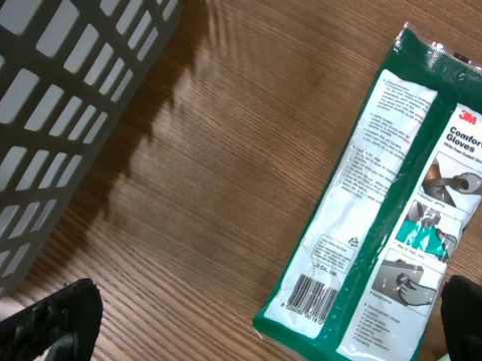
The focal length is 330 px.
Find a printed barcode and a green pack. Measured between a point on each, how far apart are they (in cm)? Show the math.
Printed barcode: pixel (312, 299), depth ≈ 27.0 cm
Green pack: pixel (345, 311), depth ≈ 27.1 cm
Difference across the image ≈ 3.0 cm
Depth difference = 27.1 - 27.0 = 0.1 cm
Straight-line distance = √(difference across the image² + depth difference²) = √(3.0² + 0.1²) = 3.0 cm
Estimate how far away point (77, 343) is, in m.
0.081
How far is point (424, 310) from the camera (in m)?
0.272
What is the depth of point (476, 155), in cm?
28.2
